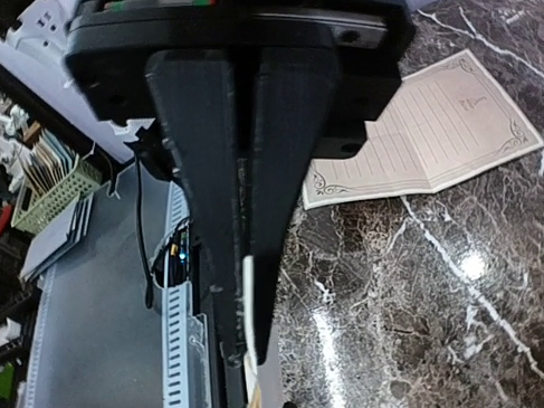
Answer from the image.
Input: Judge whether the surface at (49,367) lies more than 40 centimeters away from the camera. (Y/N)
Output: Y
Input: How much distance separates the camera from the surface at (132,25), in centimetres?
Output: 8.8 centimeters
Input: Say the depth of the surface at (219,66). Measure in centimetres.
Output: 9.0 centimeters
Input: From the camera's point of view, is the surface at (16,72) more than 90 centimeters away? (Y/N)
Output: N
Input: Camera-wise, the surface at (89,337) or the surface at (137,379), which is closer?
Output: the surface at (137,379)
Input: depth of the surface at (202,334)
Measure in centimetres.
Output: 39.9 centimeters
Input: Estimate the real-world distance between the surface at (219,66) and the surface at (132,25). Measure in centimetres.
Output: 2.7 centimeters
